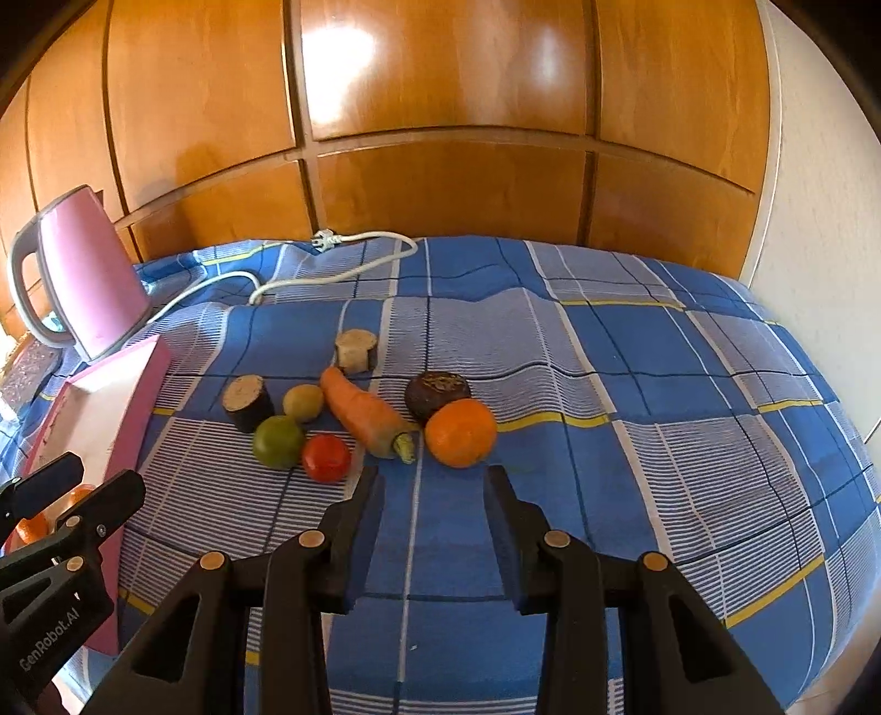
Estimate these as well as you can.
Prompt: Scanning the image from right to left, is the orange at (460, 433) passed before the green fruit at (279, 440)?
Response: Yes

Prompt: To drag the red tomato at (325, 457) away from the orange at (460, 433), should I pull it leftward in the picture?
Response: Yes

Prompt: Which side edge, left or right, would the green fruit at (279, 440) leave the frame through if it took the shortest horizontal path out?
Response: Left

